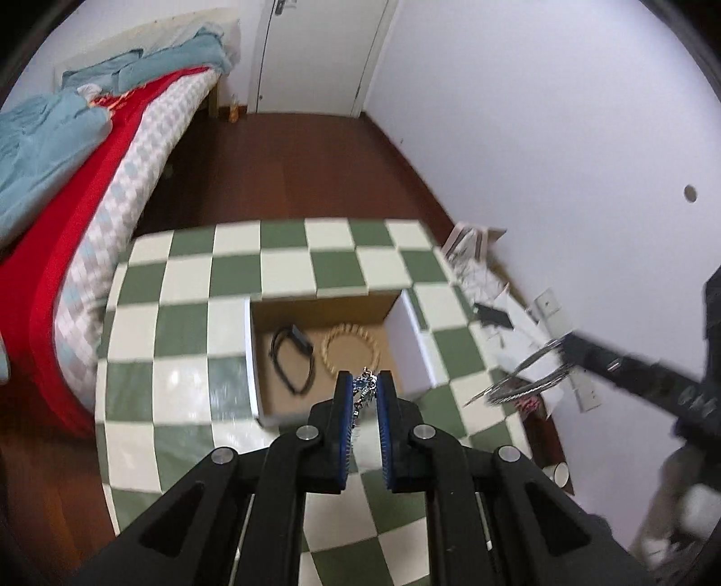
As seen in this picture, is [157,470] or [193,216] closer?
[157,470]

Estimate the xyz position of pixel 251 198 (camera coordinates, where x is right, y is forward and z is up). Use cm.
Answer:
(-50.0, 110.8, 48.3)

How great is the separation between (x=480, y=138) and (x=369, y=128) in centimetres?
124.3

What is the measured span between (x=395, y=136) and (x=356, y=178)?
0.542 meters

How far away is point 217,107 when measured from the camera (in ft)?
4.822

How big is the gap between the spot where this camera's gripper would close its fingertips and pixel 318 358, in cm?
20.7

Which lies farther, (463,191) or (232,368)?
(463,191)

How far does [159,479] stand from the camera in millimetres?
194

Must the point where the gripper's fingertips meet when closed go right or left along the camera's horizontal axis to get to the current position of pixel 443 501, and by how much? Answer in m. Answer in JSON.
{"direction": "right", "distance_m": 0.020}

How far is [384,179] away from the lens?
1471 millimetres

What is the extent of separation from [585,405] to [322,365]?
89.8cm

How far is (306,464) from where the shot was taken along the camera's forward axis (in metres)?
0.071

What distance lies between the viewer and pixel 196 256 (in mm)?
358

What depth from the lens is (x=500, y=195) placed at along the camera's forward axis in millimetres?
943

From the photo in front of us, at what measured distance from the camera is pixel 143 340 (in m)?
0.271

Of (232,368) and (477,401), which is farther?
(477,401)

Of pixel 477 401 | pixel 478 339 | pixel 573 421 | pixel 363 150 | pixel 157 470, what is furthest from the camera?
pixel 363 150

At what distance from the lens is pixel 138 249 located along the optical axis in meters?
0.333

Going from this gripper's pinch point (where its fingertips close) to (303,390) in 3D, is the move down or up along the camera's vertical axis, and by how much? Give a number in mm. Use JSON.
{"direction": "down", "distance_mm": 60}

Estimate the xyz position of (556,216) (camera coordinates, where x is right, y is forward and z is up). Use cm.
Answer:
(64.9, 72.4, 30.1)

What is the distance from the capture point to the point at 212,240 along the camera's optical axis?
0.382 m

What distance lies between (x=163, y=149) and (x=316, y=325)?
0.708 metres

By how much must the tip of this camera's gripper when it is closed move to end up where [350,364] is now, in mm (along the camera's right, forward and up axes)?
(-14, 204, -37)

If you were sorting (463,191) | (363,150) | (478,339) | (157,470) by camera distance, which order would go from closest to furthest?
1. (157,470)
2. (478,339)
3. (463,191)
4. (363,150)

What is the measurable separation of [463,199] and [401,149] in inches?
27.03

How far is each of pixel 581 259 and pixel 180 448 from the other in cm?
103.7

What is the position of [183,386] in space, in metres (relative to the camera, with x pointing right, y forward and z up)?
(-0.207, 0.262, -0.094)
